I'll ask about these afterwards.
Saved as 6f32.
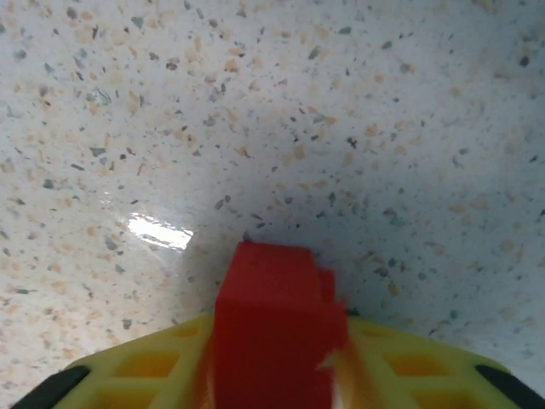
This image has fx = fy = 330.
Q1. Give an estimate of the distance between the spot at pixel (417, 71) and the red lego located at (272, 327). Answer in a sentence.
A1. The estimated distance from the red lego located at (272, 327) to the spot at pixel (417, 71) is 0.065m.

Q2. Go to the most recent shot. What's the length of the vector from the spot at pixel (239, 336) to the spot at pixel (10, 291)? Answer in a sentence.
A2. The distance from the spot at pixel (239, 336) to the spot at pixel (10, 291) is 0.079m.

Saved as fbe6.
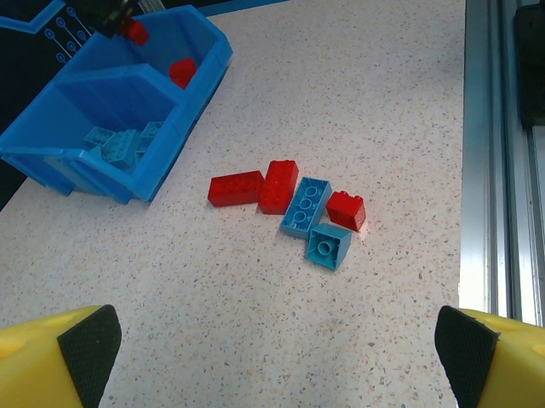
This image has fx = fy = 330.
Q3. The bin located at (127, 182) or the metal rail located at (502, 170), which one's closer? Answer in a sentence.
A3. For the metal rail located at (502, 170) versus the bin located at (127, 182), closer to the camera is the metal rail.

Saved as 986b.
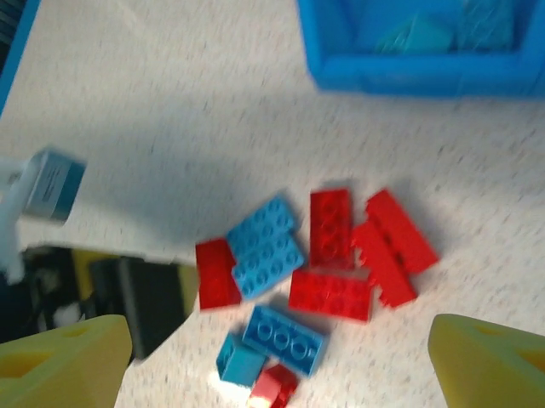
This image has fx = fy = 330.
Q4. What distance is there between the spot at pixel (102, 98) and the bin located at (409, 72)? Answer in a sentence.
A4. In the real scene, the spot at pixel (102, 98) and the bin located at (409, 72) are separated by 0.417m, point to point.

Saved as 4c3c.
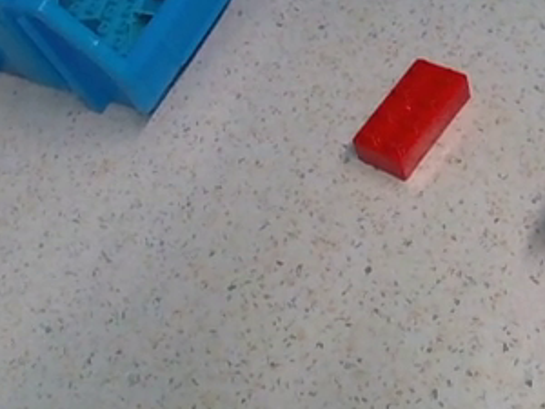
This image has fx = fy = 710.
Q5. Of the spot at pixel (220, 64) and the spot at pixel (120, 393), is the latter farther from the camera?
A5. no

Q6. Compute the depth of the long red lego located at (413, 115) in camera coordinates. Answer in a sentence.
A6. By my estimate, the long red lego located at (413, 115) is 0.385m from the camera.

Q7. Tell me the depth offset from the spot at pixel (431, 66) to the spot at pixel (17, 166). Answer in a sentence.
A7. From the camera, the spot at pixel (17, 166) is more distant than the spot at pixel (431, 66) by 0.100m.

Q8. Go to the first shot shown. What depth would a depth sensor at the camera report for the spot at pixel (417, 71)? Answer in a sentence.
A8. From the lens, the spot at pixel (417, 71) is about 0.075m away.

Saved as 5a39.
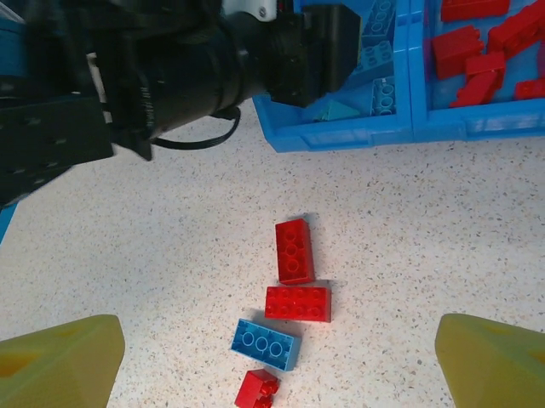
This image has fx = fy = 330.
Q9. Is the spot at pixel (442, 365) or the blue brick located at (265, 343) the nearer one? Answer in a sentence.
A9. Checking the spot at pixel (442, 365) against the blue brick located at (265, 343), the one with less depth is the spot at pixel (442, 365).

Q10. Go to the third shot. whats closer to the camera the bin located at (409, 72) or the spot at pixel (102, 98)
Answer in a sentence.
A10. When the bin located at (409, 72) and the spot at pixel (102, 98) are compared by distance to the camera, the closer is the bin located at (409, 72).

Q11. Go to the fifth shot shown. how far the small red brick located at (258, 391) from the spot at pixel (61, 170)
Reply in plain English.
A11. Straight-line distance, the small red brick located at (258, 391) to the spot at pixel (61, 170): 0.246m.

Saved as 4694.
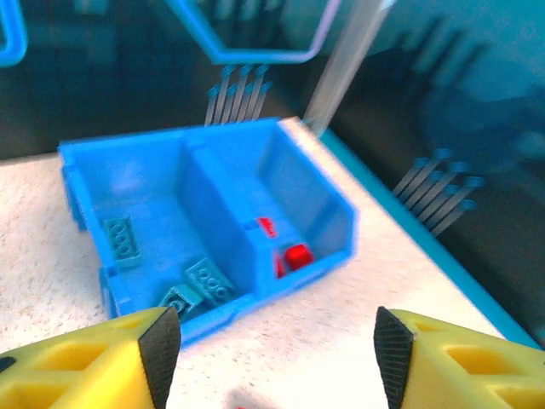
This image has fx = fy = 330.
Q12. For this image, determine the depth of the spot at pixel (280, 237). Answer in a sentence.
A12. The spot at pixel (280, 237) lies at roughly 0.516m from the camera.

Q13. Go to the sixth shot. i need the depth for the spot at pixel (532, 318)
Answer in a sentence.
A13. Seen from the camera, the spot at pixel (532, 318) lies at a depth of 0.542m.

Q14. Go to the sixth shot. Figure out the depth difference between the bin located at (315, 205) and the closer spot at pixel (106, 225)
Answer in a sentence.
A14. With the spot at pixel (106, 225) set to zero depth, the bin located at (315, 205) sits at 0.073m.

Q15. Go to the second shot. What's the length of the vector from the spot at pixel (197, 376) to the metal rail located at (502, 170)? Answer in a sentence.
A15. The estimated distance from the metal rail located at (502, 170) to the spot at pixel (197, 376) is 0.356m.

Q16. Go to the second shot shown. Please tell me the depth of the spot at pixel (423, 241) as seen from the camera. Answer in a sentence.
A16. The spot at pixel (423, 241) has a depth from the camera of 0.306m.

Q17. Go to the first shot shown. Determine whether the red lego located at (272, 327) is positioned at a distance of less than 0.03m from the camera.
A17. no

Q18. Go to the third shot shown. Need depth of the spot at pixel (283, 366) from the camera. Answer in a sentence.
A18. The camera is separated from the spot at pixel (283, 366) by 0.275m.

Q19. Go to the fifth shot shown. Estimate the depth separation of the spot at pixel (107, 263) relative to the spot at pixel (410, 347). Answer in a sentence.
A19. Seen from the camera, the spot at pixel (107, 263) lies further off than the spot at pixel (410, 347) by about 0.208m.

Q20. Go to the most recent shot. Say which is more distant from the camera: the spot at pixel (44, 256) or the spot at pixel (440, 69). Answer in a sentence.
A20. Of the spot at pixel (44, 256) and the spot at pixel (440, 69), the more distant from the viewpoint is the spot at pixel (440, 69).

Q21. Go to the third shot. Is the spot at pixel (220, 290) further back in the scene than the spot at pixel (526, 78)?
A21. yes

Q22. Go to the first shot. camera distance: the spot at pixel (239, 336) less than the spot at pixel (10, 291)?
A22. yes

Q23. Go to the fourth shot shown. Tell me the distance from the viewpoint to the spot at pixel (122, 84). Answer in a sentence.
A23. The distance between the lens and the spot at pixel (122, 84) is 0.429m.

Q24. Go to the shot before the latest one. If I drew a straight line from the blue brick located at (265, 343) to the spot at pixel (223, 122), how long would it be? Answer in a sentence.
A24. In the real scene, the blue brick located at (265, 343) and the spot at pixel (223, 122) are separated by 0.314m, point to point.

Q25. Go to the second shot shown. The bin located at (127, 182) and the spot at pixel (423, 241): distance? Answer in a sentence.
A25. Taking depth into account, the bin located at (127, 182) and the spot at pixel (423, 241) are 0.335m apart.

